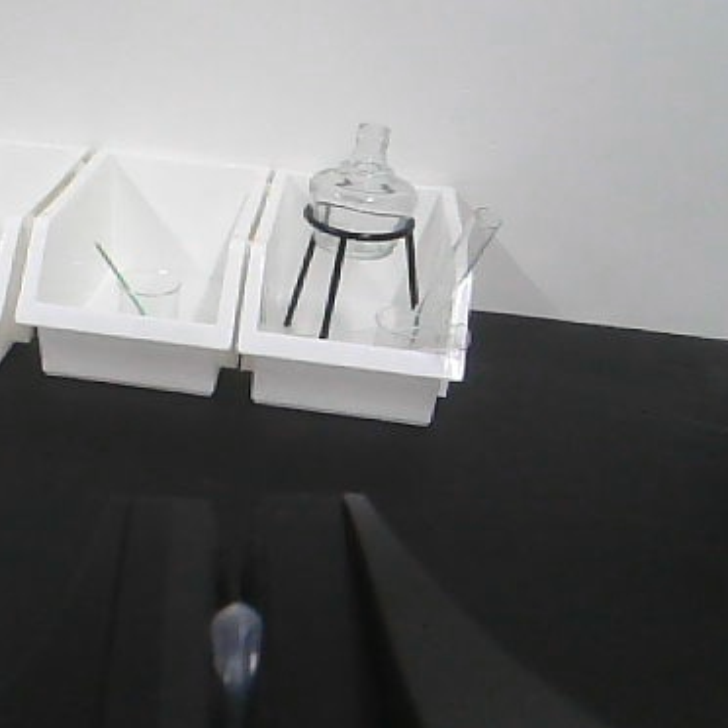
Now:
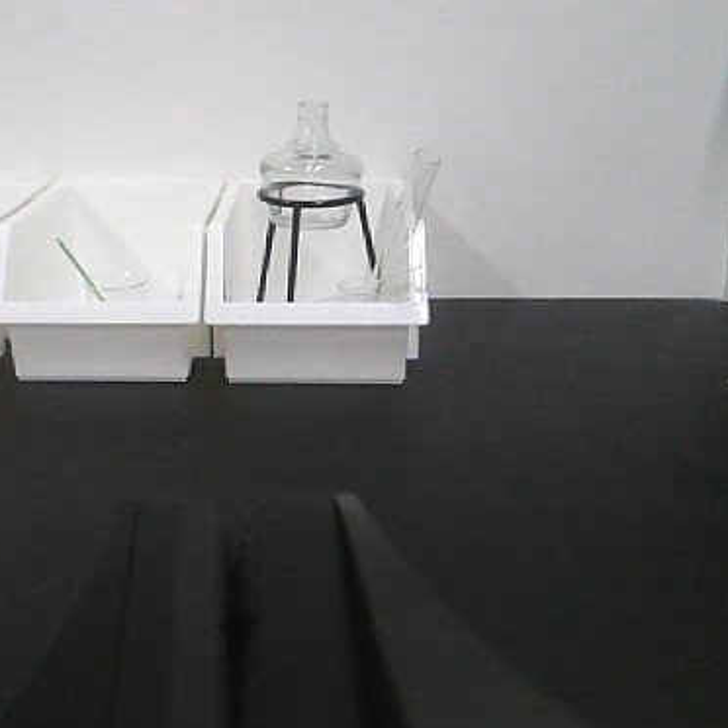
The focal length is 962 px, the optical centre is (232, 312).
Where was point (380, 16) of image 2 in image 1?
[456, 19]
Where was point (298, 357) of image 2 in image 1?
[326, 389]
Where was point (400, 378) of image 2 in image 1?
[426, 421]
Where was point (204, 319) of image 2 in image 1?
[235, 348]
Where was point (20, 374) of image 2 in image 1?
[46, 369]
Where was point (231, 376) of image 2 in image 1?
[257, 396]
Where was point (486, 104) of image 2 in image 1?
[554, 123]
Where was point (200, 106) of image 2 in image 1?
[255, 90]
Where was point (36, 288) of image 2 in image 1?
[69, 279]
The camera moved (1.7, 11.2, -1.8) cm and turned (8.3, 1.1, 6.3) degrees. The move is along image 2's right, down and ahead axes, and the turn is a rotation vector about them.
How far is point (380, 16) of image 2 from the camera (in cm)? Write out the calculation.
Match in image 1: (456, 19)
Lens distortion: small
Without the rotation = (456, 19) rotated by (-8.3, -1.1, -6.3) degrees = (405, 146)
Disparity in y = 146 - 16 = 130 px
Pixels from centre = 146 - 312 = -166 px
Depth = (focal length * move down - pixels from centre * move ahead) / disparity = (962 * 11.2 - (-166) * (-1.8)) / 130 = (10774.4 - 298.8) / 130 = 10475.6 / 130 = 80.6 cm
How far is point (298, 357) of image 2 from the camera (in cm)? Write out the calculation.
Match in image 1: (326, 389)
Lens distortion: small
Without the rotation = (326, 389) rotated by (-8.3, -1.1, -6.3) degrees = (325, 521)
Disparity in y = 521 - 357 = 164 px
Pixels from centre = 521 - 312 = 209 px
Depth = (focal length * move down - pixels from centre * move ahead) / disparity = (962 * 11.2 - 209 * (-1.8)) / 164 = (10774.4 - (-376.2)) / 164 = 11150.6 / 164 = 68.0 cm
